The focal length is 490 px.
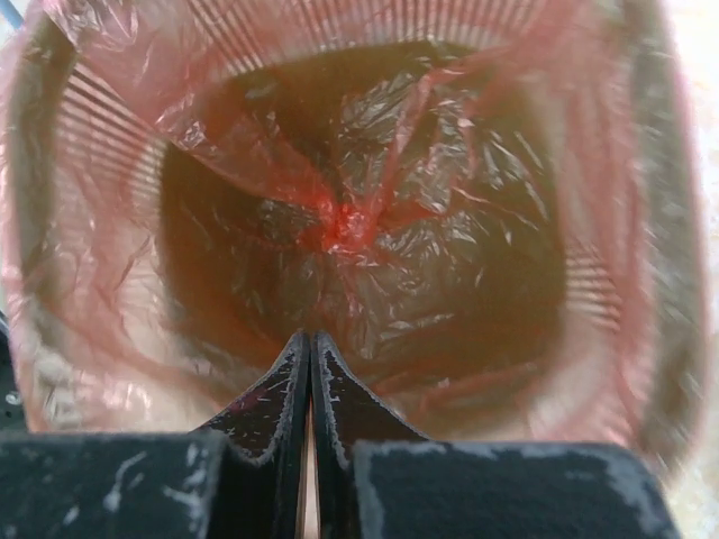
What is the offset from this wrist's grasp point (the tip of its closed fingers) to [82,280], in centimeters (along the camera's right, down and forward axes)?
(-10.2, -1.7, 4.8)

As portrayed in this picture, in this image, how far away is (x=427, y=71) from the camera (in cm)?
25.5

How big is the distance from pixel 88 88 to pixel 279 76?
98 mm

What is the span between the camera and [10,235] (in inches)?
6.89

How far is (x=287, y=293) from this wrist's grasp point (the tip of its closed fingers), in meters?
0.234

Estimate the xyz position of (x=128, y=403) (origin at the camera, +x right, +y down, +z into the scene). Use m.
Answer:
(-0.091, 0.053, 0.185)

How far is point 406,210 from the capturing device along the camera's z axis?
1.104ft

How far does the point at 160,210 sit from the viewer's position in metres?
0.251

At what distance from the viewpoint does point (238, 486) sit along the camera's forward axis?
40 mm

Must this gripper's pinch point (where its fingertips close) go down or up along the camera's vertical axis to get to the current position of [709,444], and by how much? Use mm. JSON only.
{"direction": "down", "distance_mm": 128}

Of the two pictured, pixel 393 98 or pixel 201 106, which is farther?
pixel 393 98

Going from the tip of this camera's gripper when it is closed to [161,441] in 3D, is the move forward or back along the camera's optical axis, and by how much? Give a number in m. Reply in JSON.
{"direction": "back", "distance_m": 0.116}

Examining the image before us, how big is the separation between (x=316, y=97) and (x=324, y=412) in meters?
0.233

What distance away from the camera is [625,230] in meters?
0.178

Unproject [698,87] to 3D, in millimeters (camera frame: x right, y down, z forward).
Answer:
(294, -159, 442)

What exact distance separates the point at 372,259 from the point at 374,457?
0.329 metres

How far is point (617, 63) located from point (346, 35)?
0.128m

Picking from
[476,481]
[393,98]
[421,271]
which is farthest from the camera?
[421,271]

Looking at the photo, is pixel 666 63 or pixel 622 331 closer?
pixel 666 63

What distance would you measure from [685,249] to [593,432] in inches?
2.83

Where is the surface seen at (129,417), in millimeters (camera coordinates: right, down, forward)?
(-90, 58, 182)

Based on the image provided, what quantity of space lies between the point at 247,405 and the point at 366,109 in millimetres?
241

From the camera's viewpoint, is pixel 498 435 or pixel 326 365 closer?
pixel 326 365

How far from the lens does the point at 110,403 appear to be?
18.1 centimetres

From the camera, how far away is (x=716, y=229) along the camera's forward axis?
43.8 centimetres

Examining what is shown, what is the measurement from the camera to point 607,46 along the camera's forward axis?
0.571 feet

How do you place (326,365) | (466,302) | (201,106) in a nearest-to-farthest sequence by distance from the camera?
(326,365)
(201,106)
(466,302)
